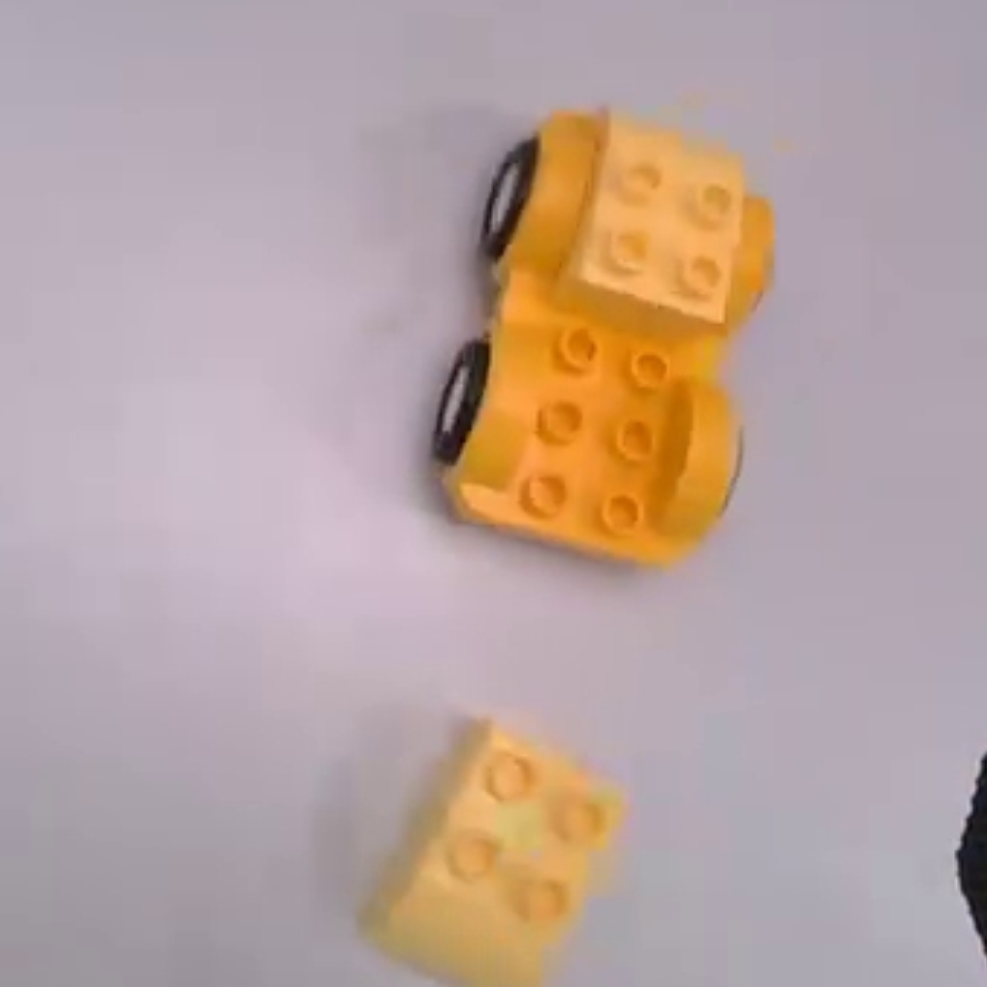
Input: What's the remaining forward stroke to the block at [476, 906]?
A) 18 centimetres B) 8 centimetres C) 80 centimetres D) 37 centimetres
Output: B
Input: lateral/vertical alignment correction for the block at [476, 906]
A) right: 1 centimetre / up: 11 centimetres B) right: 1 centimetre / down: 11 centimetres
Output: B
